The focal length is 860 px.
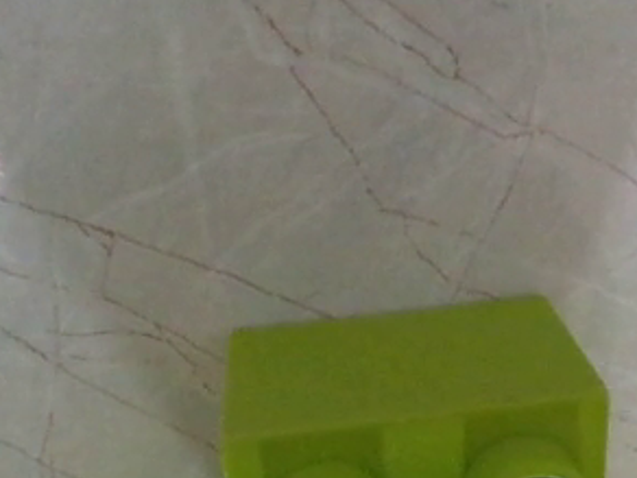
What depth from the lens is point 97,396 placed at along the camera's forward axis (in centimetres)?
8.5

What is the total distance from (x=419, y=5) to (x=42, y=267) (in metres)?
0.04

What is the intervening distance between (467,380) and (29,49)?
45mm

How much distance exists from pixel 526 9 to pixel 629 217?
0.02 metres

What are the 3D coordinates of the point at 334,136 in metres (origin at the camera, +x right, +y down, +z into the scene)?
(0.002, -0.009, 0.077)

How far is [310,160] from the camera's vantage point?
77 mm

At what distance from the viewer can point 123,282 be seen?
8.1cm

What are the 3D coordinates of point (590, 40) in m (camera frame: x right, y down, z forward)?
(0.024, -0.018, 0.075)

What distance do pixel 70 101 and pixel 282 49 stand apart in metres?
0.02

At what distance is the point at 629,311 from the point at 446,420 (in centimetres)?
2.7

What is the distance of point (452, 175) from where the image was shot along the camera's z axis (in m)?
0.08

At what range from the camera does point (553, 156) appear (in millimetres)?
78

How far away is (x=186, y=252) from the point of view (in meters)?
0.08

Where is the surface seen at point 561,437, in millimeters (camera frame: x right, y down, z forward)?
(21, 17, 70)

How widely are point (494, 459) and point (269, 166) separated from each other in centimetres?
3.2

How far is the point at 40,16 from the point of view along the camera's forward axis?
0.07m

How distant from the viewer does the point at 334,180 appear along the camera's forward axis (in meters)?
0.08

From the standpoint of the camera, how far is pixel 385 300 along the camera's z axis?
0.08m
